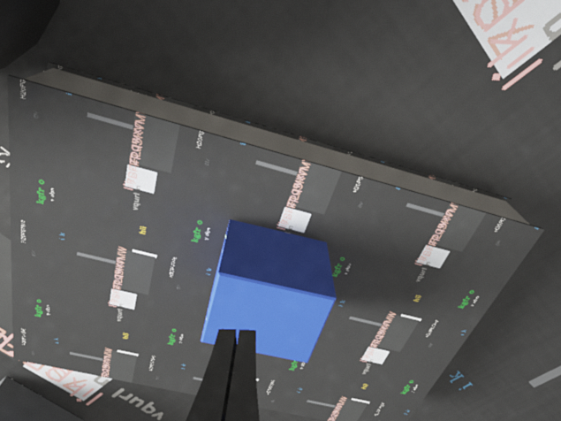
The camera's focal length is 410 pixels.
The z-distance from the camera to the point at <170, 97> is 15.5 cm.
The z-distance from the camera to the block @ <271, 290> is 12.4 cm.
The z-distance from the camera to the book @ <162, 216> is 15.0 cm.
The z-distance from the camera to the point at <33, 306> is 17.0 cm.
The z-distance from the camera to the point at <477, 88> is 15.4 cm.
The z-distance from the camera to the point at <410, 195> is 14.6 cm.
